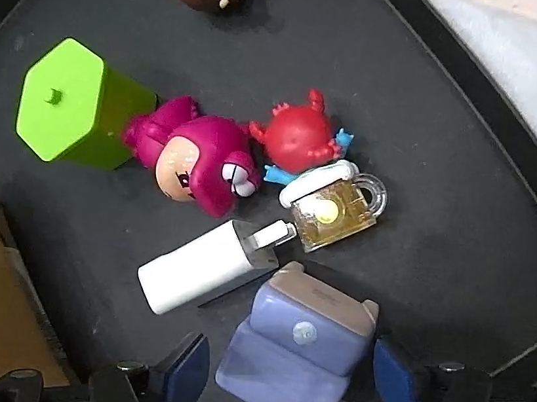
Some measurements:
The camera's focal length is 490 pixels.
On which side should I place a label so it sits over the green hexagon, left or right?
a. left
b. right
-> a
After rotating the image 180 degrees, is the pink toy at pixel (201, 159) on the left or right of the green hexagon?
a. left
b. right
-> a
